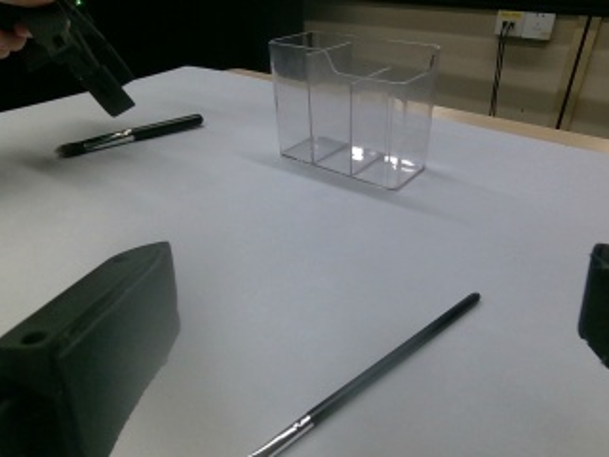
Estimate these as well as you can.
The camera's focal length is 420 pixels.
### How far off is the thin brush at (385, 366) from whoever took this picture?
18.8 centimeters

### Say the depth of the organiser at (353, 109).
30.9 centimeters

### Guess how far point (244, 134) is from the lens.
44.1 centimeters

### Report the depth value at point (2, 233).
30.6 centimeters

